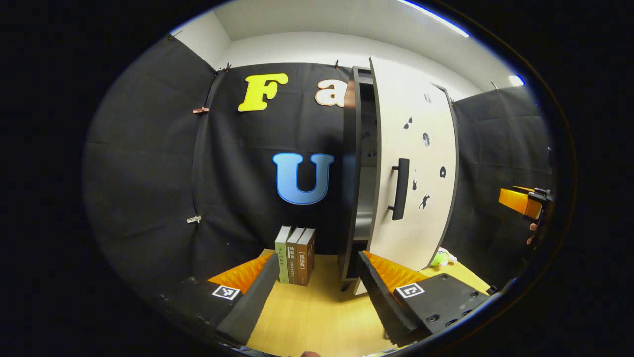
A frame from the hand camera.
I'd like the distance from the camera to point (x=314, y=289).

~536 millimetres

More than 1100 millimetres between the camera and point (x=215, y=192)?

no

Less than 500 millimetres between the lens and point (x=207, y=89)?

no

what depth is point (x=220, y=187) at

~784 millimetres

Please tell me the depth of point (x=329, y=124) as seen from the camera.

~867 millimetres

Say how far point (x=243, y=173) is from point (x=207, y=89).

~708 millimetres

